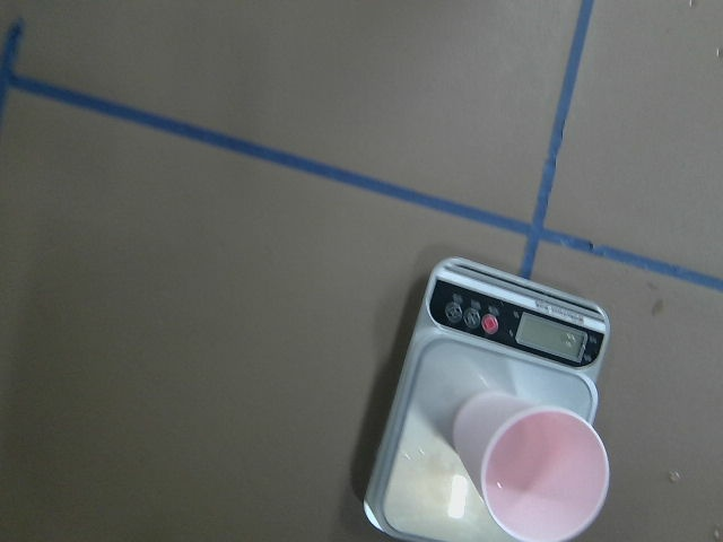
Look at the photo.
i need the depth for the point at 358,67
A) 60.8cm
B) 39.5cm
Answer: B)
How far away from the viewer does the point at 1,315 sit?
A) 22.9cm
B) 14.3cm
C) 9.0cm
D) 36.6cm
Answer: D)
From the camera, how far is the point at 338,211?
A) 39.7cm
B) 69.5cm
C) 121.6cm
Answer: A)
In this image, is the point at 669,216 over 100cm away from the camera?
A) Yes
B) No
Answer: B)
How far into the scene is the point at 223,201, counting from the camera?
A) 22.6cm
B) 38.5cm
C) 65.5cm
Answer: B)
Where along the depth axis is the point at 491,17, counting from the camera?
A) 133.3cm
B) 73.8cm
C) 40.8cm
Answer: C)
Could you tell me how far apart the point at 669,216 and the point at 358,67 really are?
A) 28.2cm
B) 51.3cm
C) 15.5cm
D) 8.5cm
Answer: A)
